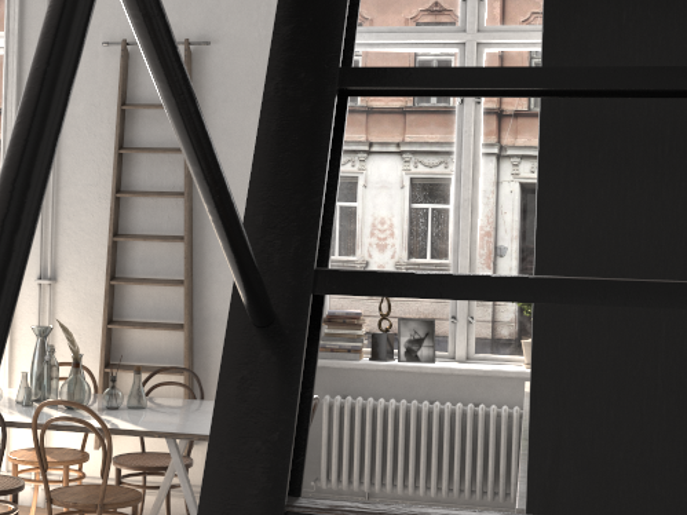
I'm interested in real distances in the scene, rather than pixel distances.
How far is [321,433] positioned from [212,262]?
3.96ft

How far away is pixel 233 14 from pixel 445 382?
246 centimetres

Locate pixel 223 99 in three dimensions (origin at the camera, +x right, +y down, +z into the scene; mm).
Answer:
(-696, -915, 7048)

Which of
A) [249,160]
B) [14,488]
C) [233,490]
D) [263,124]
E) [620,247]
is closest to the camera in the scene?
[233,490]

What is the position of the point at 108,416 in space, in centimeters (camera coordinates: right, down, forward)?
(-112, 76, 575)

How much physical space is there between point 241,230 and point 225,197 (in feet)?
0.19

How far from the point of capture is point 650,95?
131 centimetres

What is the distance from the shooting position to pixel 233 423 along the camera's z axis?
3.70 ft

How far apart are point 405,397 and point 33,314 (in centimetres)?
227

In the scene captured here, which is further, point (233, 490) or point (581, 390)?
point (581, 390)

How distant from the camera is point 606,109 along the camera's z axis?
64.4 inches

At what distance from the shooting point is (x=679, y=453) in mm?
1626

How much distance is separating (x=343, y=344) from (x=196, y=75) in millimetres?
1800

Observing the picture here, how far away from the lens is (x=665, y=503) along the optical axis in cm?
163

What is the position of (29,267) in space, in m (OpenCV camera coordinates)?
(-1.89, 0.06, 7.24)

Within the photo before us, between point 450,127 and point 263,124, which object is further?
point 450,127

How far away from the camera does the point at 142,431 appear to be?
5.39 m

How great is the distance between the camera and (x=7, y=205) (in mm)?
590

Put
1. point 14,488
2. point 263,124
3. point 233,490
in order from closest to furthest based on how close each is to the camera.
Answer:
1. point 233,490
2. point 263,124
3. point 14,488

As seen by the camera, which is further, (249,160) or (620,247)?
(249,160)

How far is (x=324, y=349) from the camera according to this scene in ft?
23.6

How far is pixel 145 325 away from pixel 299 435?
596 centimetres

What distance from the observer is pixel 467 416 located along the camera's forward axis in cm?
694
